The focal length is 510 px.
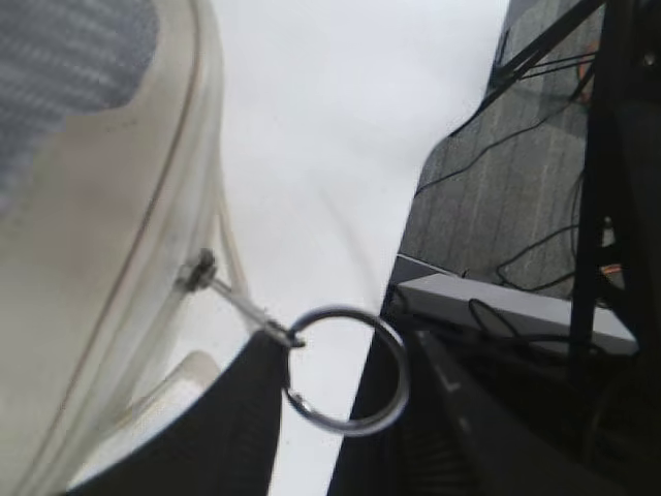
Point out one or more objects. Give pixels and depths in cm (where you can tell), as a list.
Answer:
- white strip [516, 309]: 61.3 cm
- slider [197, 272]

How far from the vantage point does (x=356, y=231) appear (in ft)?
0.919

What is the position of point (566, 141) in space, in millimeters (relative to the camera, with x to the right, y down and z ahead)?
(562, -214, 1220)

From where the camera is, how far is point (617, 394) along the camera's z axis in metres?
0.389

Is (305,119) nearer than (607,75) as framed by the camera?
Yes

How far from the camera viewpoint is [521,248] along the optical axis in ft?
3.738

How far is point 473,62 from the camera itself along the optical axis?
12.58 inches

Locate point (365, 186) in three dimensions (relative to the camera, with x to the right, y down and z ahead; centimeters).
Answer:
(2.0, -2.5, 28.6)

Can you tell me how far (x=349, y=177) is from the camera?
0.285 m

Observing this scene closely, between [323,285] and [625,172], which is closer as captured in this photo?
[323,285]

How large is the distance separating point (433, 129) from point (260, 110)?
103 mm

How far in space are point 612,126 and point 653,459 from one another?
22.3 centimetres

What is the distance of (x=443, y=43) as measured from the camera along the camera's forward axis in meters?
0.317

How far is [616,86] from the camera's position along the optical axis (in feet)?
1.070

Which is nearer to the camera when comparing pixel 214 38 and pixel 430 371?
pixel 430 371

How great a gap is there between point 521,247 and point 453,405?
1.130 m

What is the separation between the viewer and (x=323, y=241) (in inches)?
10.81

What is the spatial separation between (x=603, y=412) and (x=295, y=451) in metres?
0.267
